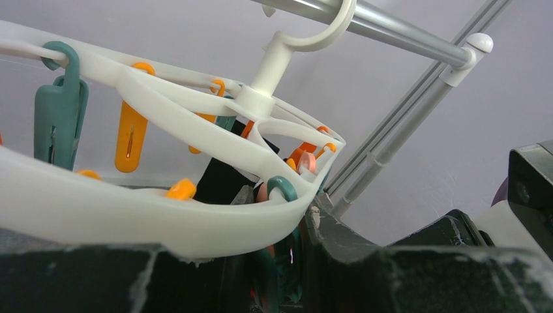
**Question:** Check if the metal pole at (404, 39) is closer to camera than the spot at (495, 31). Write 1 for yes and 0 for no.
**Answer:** 1

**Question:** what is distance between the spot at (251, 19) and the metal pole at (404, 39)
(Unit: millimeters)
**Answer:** 342 mm

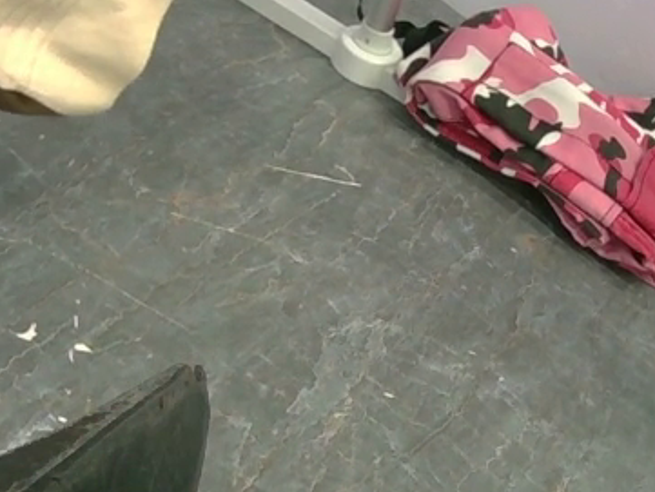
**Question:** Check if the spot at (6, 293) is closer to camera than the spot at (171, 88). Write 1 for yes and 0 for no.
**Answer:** 1

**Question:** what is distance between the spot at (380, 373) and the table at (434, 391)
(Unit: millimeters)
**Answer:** 34 mm

